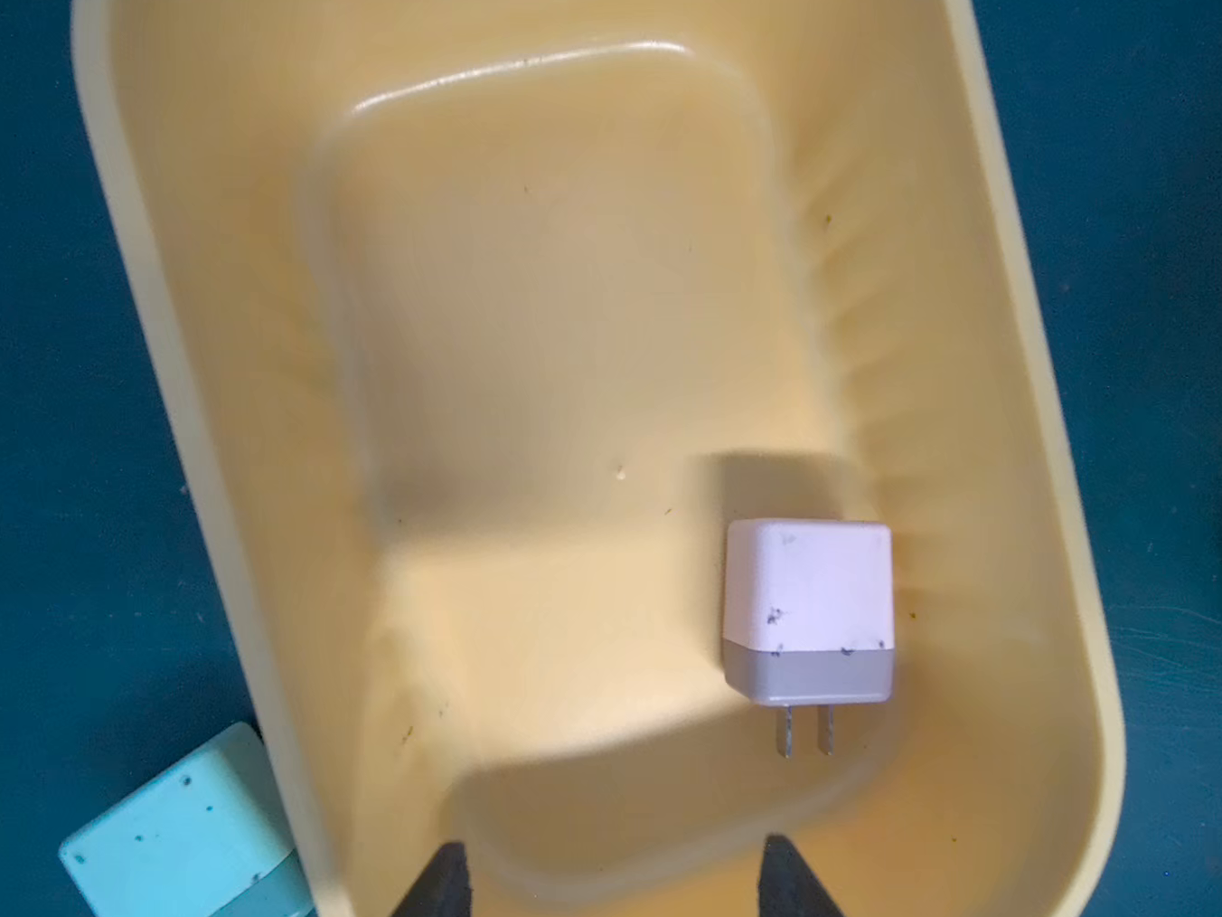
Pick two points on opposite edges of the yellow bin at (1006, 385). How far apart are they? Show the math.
True size ≈ 16.0 cm
Edge pixels: (203, 531), (1047, 350)
Size in the image = sqrt((1047 - 203)^2 + (531 - 350)^2) = 863 px
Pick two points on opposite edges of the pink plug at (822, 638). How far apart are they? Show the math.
True size ≈ 4.5 cm
Edge pixels: (721, 638), (894, 638)
Size in the image = 894 - 721 = 173 px
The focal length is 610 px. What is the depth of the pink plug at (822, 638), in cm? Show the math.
Depth = focal length * true size / size in the image = 610 * 4.5 / 173 = 15.9 cm
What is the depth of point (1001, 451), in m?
0.131
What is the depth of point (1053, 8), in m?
0.193
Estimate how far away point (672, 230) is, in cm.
17.5
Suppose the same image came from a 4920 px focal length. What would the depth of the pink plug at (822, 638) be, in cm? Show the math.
Depth = focal length * true size / size in the image = 4920 * 4.5 / 173 = 128.0 cm
